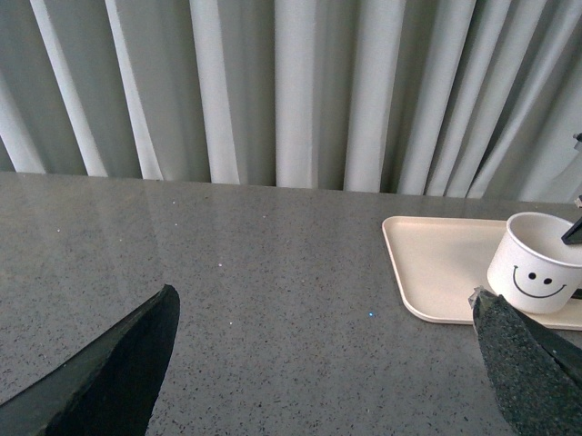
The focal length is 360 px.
To be level with the mug, the gripper must still advance 229 millimeters.
Aligning the TCP with the mug requires a shift to the right.
